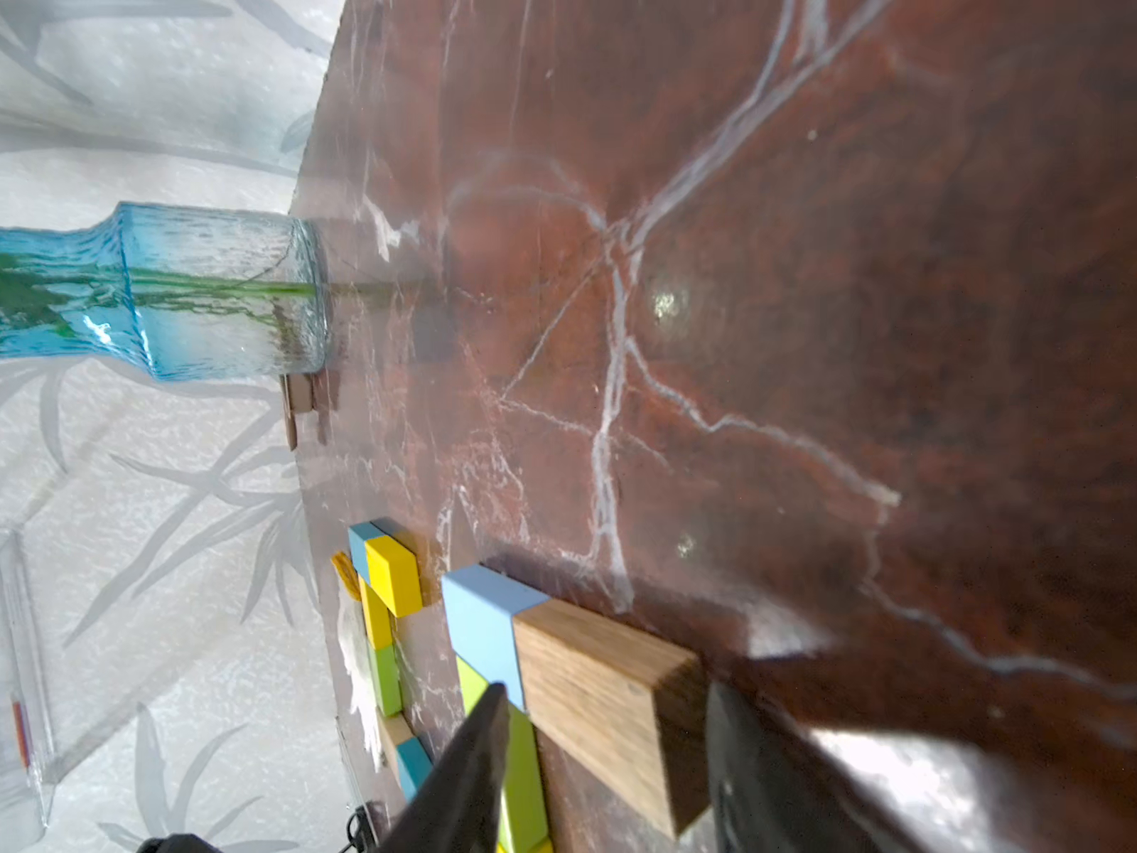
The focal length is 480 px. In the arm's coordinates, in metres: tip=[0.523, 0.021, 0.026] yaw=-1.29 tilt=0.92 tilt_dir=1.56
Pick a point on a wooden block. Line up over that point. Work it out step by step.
Wooden block: at (615, 697)
Spot straight below the gripper: (628, 691)
Error right in the image ≈ -0.003 m
Error up in the image ≈ -0.004 m
Image right, in the arm's axes = (cos(yaw), sin(yaw)) = (cos(-1.29), sin(-1.29)) = (0.277, -0.961)
Image up, in the arm's axes = (-sin(yaw), cos(yaw)) = (0.961, 0.277)
Move = error right × image right + error up × image up = -0.003 × (0.277, -0.961) + (-0.004) × (0.961, 0.277) = (-0.005, 0.002) m
Target = tip + move = (0.523, 0.021) + (-0.005, 0.002) = (0.518, 0.023) m
Distance to move = √((-0.005)² + 0.002²) = 0.005 m
Lined up to begin with (within 0.02 m)? 0.005 < 0.02, so yes
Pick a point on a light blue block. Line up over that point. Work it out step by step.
Light blue block: at (482, 596)
Spot straight below the gripper: (628, 691)
Error right in the image ≈ -0.072 m
Error up in the image ≈ -0.015 m (measured parallel to the ground, though from here the point appears above the landing spot)
Image right, in the arm's axes = (cos(yaw), sin(yaw)) = (cos(-1.29), sin(-1.29)) = (0.277, -0.961)
Image up, in the arm's axes = (-sin(yaw), cos(yaw)) = (0.961, 0.277)
Move = error right × image right + error up × image up = -0.072 × (0.277, -0.961) + (-0.015) × (0.961, 0.277) = (-0.034, 0.065) m
Target = tip + move = (0.523, 0.021) + (-0.034, 0.065) = (0.489, 0.086) m
Distance to move = √((-0.034)² + 0.065²) = 0.073 m
Lined up to begin with (within 0.02 m)? 0.073 ≥ 0.02, so no
